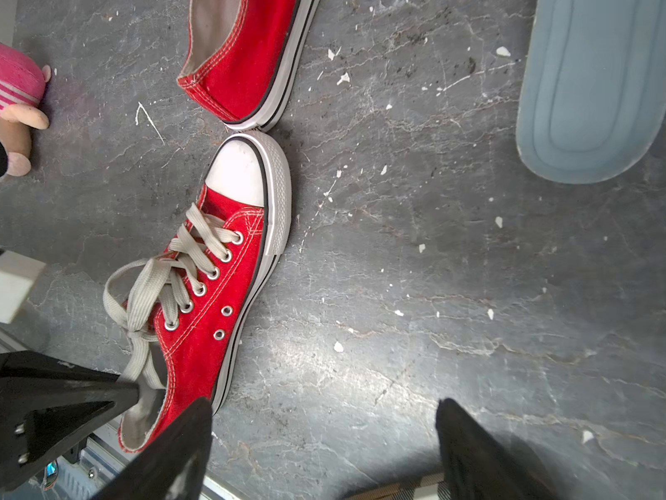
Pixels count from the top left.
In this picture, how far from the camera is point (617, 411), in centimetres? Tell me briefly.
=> Around 16.4 centimetres.
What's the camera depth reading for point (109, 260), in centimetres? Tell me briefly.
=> It's about 33.7 centimetres away.
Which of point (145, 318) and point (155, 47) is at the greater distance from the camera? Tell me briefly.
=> Looks like point (155, 47).
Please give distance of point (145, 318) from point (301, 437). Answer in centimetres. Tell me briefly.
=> Roughly 15.5 centimetres.
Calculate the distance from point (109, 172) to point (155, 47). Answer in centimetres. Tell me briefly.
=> I get 14.8 centimetres.
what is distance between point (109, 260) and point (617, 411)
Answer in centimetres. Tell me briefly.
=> Estimated: 47.5 centimetres.
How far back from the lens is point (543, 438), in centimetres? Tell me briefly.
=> Roughly 17.7 centimetres.
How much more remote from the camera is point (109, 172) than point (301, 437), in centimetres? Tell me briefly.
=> Estimated 10.4 centimetres.
